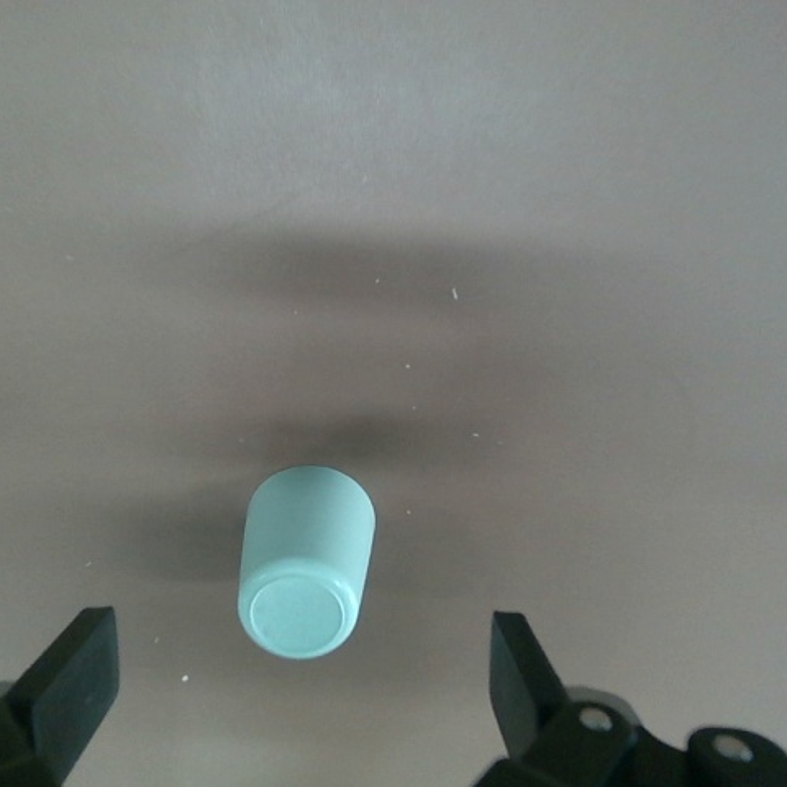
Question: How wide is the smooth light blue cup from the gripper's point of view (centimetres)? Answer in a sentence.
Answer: My estimate is 6.2 cm.

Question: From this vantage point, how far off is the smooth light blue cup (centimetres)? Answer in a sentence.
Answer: I'd estimate 32.2 cm.

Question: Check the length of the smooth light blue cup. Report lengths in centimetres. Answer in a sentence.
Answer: I'd say 10.0 cm.

